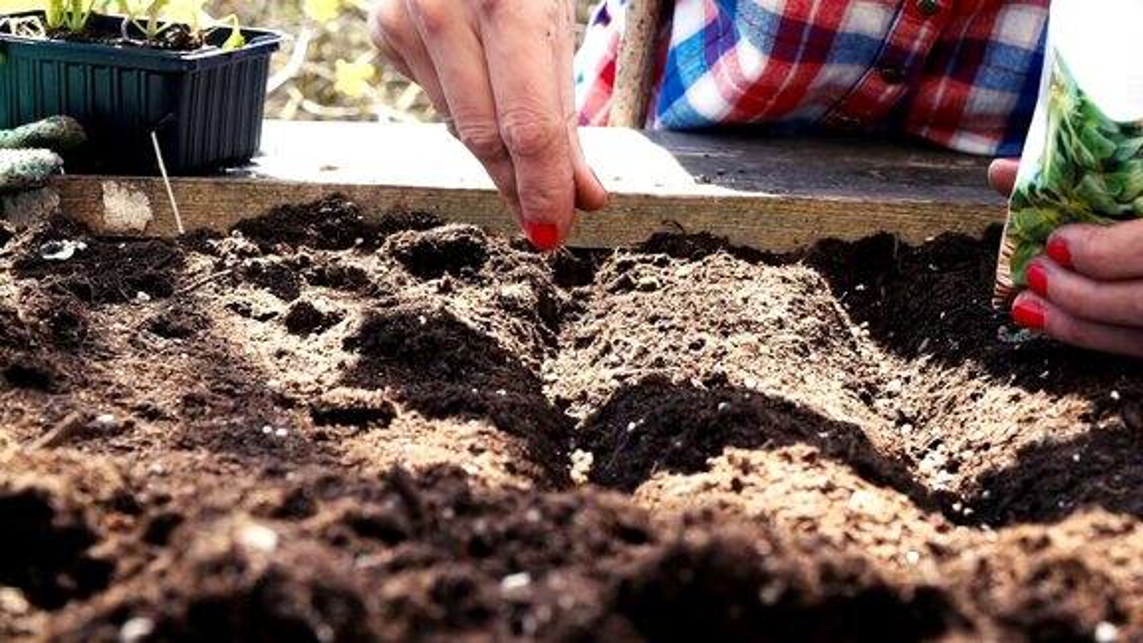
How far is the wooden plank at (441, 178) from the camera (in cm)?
100.2
